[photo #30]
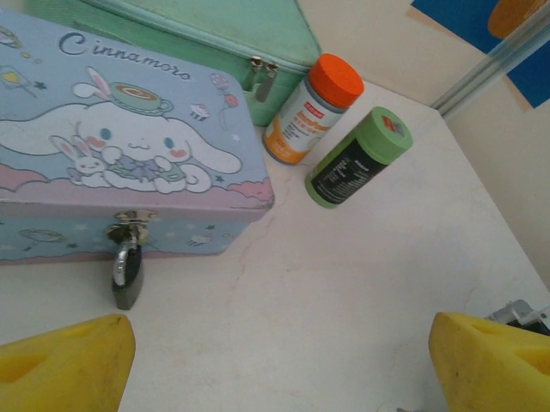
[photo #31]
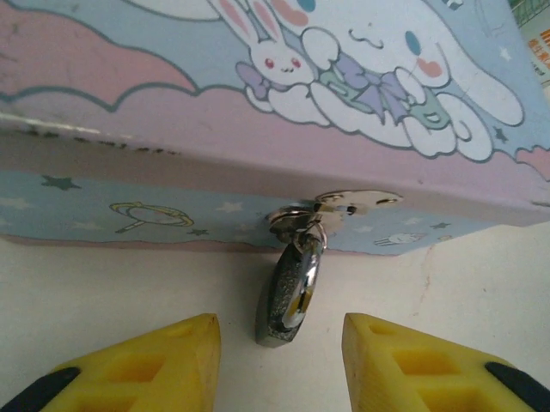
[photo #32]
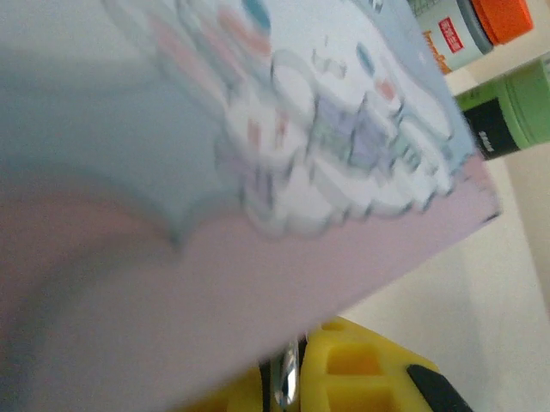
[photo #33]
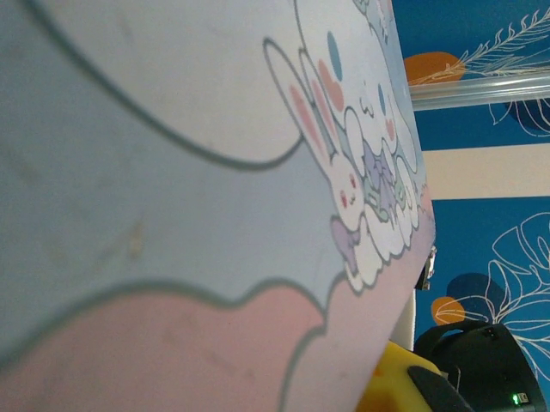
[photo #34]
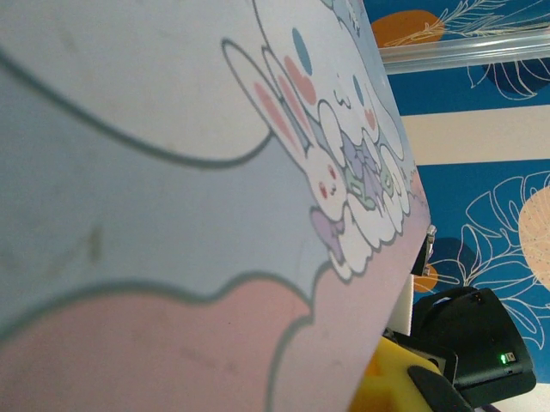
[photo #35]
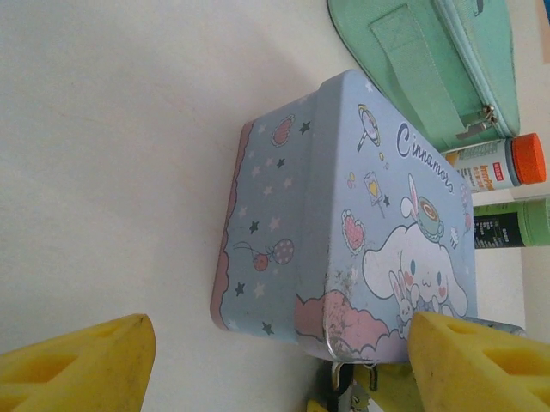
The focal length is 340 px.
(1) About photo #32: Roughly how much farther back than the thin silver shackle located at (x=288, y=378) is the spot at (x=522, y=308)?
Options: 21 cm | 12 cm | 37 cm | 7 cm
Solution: 37 cm
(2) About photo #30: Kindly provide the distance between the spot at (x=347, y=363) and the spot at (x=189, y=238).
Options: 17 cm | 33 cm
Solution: 17 cm
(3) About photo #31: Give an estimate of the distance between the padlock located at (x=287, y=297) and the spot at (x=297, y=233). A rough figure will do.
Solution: 2 cm
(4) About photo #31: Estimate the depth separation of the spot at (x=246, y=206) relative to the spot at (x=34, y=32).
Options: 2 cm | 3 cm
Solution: 3 cm
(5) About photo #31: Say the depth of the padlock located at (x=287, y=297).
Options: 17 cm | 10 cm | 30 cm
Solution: 10 cm
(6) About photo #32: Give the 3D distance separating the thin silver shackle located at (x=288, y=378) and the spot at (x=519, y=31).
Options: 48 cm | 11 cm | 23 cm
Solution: 23 cm
